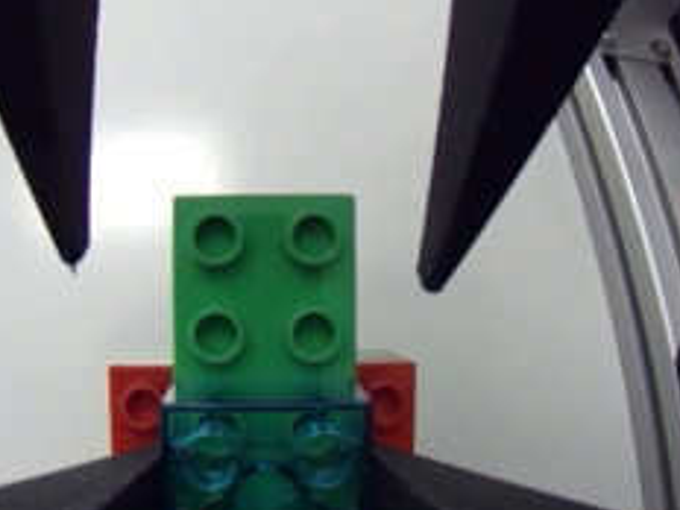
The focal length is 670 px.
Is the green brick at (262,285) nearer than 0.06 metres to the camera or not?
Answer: no
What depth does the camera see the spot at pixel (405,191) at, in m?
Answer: 0.307 metres
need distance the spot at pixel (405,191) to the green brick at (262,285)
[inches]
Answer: 7.8 inches
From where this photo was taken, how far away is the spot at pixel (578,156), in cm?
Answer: 32.7 centimetres
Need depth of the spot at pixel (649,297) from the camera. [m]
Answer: 0.273 metres
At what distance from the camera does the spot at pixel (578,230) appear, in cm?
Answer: 31.9 centimetres
